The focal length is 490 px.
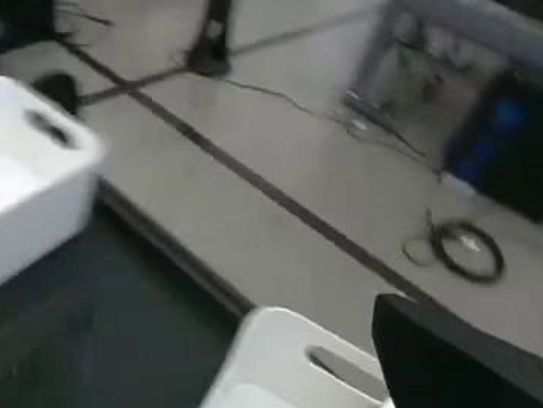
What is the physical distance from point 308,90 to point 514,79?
901 millimetres

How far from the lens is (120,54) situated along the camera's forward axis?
2.354 m

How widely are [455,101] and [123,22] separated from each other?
1864 millimetres

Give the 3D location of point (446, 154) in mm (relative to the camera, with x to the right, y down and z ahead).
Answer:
(769, -219, 2385)

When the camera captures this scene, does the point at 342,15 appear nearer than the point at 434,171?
No

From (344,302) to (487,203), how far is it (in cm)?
99.2

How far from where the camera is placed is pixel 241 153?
6.591 ft

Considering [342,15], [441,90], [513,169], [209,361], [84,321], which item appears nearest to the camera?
[84,321]

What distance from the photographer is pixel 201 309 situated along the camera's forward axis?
38.5 centimetres

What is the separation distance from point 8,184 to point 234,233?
1.264 meters

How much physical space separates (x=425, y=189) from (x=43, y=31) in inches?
74.25

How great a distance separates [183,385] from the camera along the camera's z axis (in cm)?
33.3

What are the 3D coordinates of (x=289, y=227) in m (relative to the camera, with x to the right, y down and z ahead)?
(0.055, 0.085, 1.764)

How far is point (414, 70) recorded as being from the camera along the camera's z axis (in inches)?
118.28

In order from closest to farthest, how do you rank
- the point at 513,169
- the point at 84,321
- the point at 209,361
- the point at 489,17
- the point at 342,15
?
the point at 84,321
the point at 209,361
the point at 513,169
the point at 489,17
the point at 342,15

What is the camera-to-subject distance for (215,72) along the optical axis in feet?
8.046

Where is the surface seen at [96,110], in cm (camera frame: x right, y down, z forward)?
(-71.7, -38.3, 194.3)

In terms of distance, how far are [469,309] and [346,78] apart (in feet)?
4.927

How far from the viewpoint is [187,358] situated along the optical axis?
1.148ft

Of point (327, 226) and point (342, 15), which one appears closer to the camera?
point (327, 226)

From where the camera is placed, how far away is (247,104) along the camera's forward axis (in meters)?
2.313

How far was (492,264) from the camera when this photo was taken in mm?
1938

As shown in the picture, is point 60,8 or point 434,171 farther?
point 60,8
